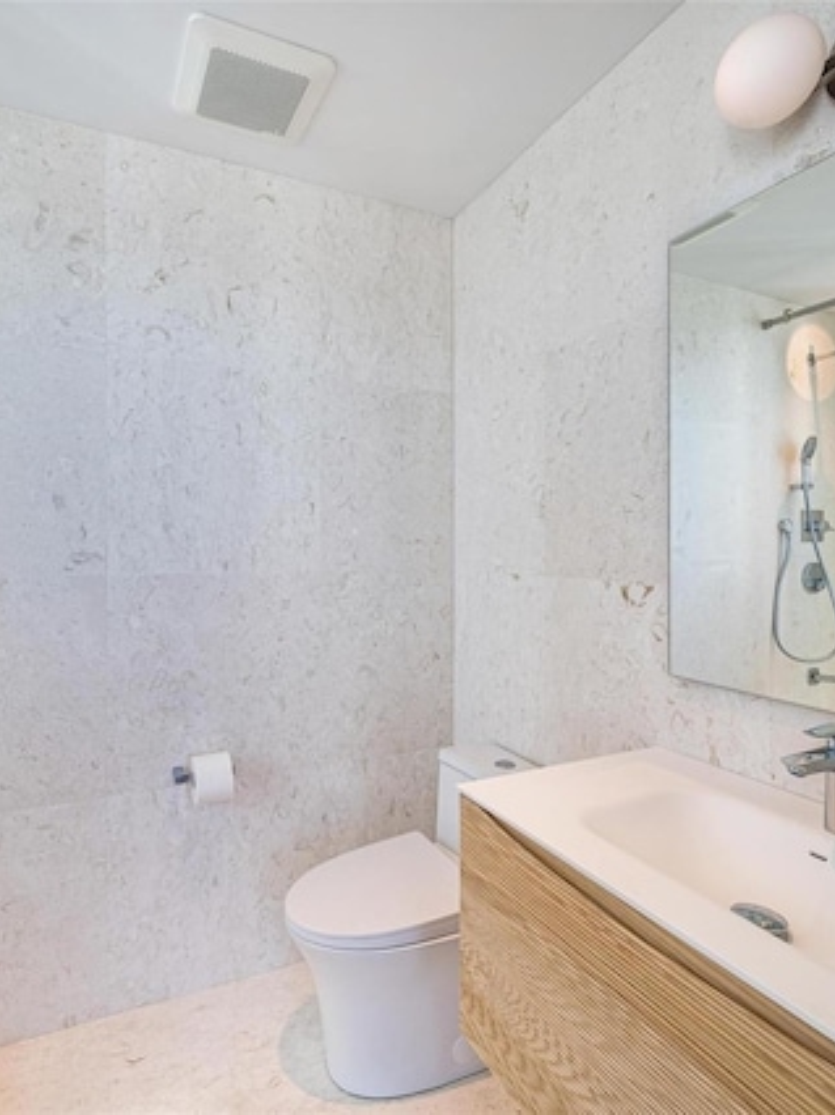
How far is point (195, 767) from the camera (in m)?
1.764
